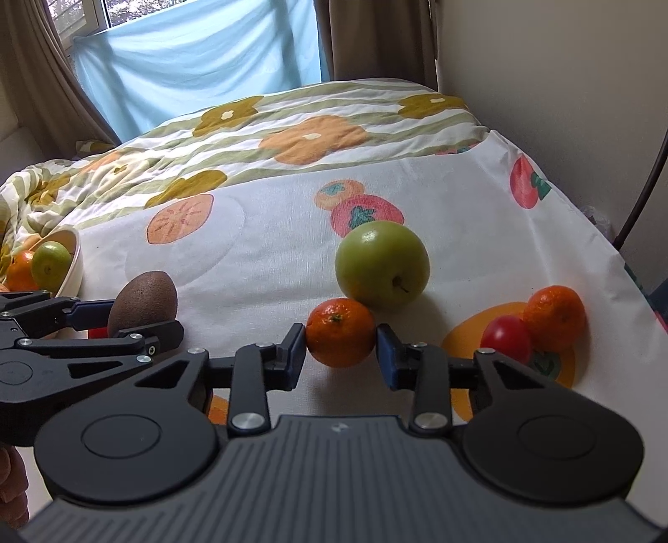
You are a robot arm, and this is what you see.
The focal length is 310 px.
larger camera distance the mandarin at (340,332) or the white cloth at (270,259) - The white cloth.
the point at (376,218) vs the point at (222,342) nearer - The point at (222,342).
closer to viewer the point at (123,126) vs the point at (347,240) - The point at (347,240).
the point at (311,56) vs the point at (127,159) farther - The point at (311,56).
